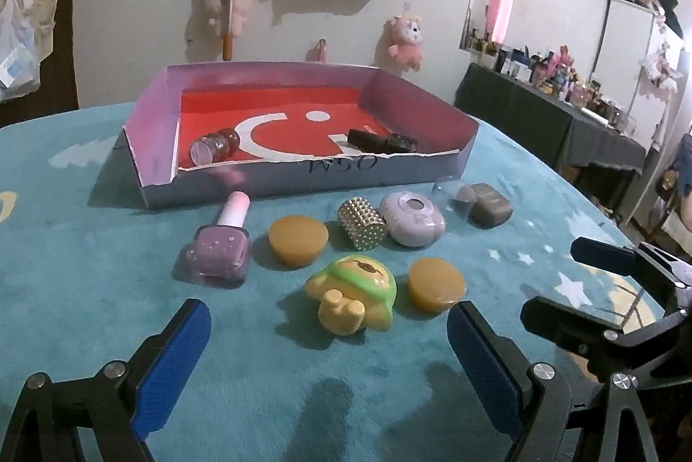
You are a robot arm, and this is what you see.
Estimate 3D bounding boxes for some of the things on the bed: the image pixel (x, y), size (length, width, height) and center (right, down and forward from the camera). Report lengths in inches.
1. yellow green toy figurine: [354, 292], [1.6, 1.5, 1.3], [0.1, 1.5, 6.3] in
2. purple nail polish bottle: [218, 255], [2.7, 1.3, 0.7], [-3.0, 0.1, 7.6] in
3. round tan cap: [296, 241], [1.4, 1.3, 0.6], [-1.2, 0.3, 7.9] in

